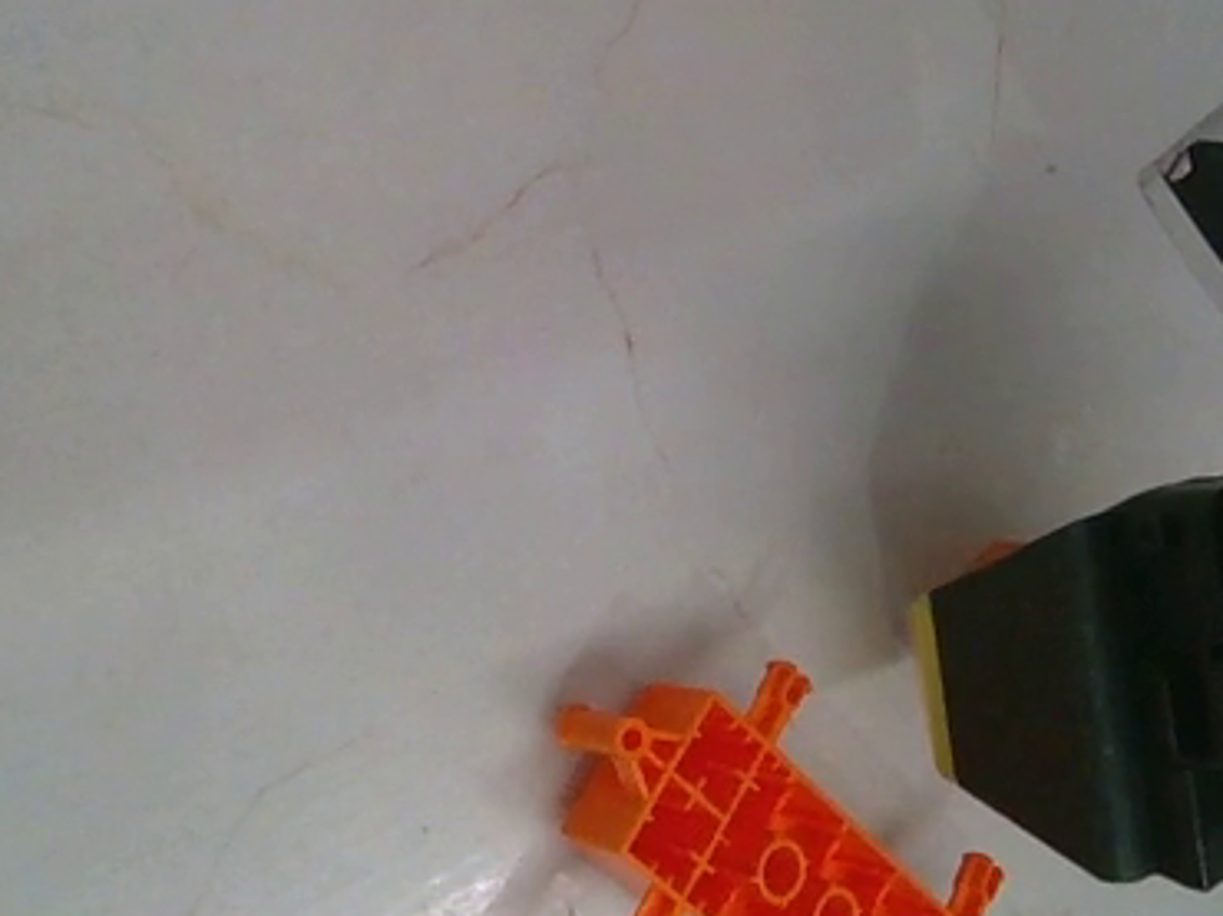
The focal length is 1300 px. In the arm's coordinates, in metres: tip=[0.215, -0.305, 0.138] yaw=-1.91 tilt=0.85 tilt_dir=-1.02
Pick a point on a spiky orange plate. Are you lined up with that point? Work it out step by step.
Spiky orange plate: pixel (801, 858)
Where the gripper would land if it went straight down: (150, 732)
Offset right in the picture: about 0.108 m
Offset up in the picture: about -0.026 m
Picture right, in the arm's axes = (cos(yaw), sin(yaw)) = (cos(-1.91), sin(-1.91)) = (-0.333, -0.943)
Picture up, in the arm's axes = (-sin(yaw), cos(yaw)) = (0.943, -0.333)
Move = offset right * picture right + offset up * picture up = 0.108 * (-0.333, -0.943) + (-0.026) * (0.943, -0.333) = (-0.060, -0.093) m
Target = tip + move = (0.215, -0.305) + (-0.060, -0.093) = (0.155, -0.398) m
Distance to move = sqrt((-0.060)^2 + (-0.093)^2) = 0.111 m
Lined up (within 0.02 m)? 0.111 >= 0.02, so no
